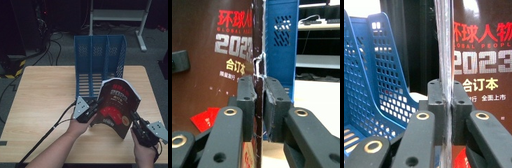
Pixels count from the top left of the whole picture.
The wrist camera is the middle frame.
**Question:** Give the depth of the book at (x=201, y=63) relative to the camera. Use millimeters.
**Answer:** 183 mm

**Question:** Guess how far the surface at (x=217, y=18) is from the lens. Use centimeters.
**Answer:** 16.8 cm

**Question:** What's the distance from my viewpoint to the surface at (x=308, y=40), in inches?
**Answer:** 74.4 in

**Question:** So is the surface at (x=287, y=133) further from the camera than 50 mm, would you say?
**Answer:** yes

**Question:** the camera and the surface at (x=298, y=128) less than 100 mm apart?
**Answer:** yes

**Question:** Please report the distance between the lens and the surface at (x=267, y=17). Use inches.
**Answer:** 17.6 in

